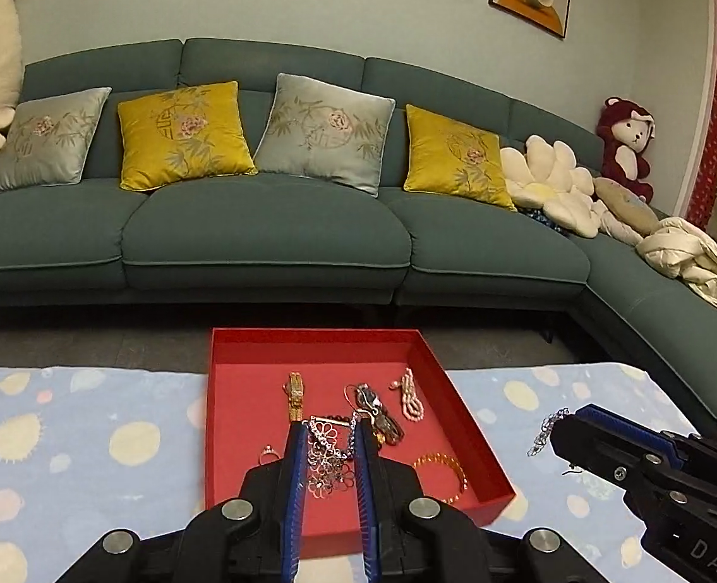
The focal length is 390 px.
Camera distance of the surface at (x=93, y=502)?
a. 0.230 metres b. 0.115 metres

a

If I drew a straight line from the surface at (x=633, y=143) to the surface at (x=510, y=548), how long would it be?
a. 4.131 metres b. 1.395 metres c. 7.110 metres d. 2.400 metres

d

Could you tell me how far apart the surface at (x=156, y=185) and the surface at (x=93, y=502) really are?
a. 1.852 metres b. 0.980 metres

b

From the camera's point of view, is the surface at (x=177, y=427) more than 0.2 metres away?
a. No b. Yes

b

